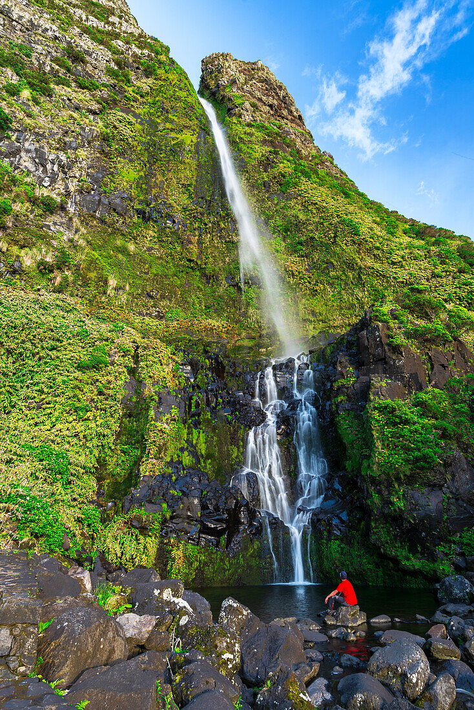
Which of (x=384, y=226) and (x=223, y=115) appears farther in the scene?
(x=223, y=115)

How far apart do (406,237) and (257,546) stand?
24411 millimetres

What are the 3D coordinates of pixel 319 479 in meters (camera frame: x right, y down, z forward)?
(3.48, 5.24, 14.94)

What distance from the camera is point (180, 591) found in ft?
21.4

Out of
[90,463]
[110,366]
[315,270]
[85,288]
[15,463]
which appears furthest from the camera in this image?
[315,270]

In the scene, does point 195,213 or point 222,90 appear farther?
point 222,90

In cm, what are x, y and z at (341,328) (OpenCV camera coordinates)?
(731, -187, 2483)

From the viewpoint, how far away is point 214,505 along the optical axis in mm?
13289

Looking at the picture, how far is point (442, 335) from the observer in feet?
48.3

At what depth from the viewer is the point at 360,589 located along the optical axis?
1155 centimetres

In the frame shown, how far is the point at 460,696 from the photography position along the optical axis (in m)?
4.95

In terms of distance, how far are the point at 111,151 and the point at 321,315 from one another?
19.7 meters

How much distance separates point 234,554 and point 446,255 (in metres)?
22.8

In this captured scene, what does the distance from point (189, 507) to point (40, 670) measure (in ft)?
30.7

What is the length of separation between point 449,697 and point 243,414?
12.2 m

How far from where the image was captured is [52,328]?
50.4ft

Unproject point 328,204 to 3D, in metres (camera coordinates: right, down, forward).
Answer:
(7.50, -12.33, 29.27)

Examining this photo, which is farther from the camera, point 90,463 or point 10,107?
point 10,107

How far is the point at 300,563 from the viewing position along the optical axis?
12969 mm

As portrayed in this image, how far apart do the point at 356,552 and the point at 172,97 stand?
38.7m

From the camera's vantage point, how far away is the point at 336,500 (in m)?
13.8

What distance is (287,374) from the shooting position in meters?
18.5

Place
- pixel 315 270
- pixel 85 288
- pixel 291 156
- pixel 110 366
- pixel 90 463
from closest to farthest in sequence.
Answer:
pixel 90 463
pixel 110 366
pixel 85 288
pixel 315 270
pixel 291 156
